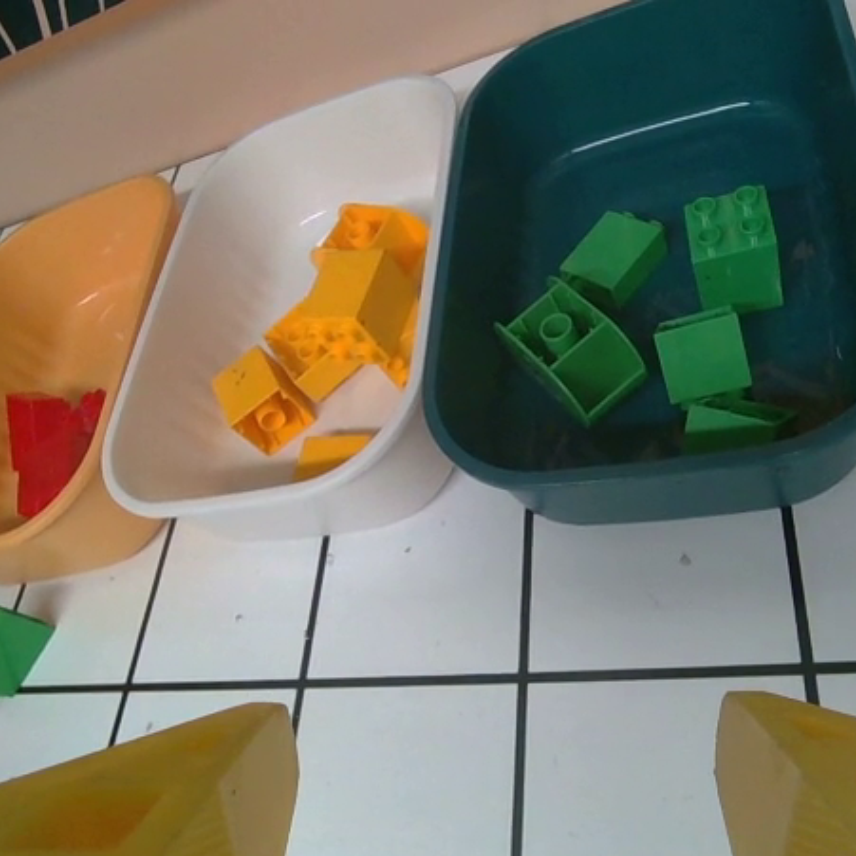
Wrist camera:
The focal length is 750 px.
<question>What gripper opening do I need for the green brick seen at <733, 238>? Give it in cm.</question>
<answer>3.1 centimeters</answer>
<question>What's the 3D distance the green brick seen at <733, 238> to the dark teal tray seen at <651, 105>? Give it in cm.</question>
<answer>12.8 centimeters</answer>
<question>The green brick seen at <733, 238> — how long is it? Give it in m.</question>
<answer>0.046 meters</answer>
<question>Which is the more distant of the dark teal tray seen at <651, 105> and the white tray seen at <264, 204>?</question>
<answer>The white tray</answer>
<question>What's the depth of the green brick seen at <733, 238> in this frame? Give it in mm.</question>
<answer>286 millimeters</answer>
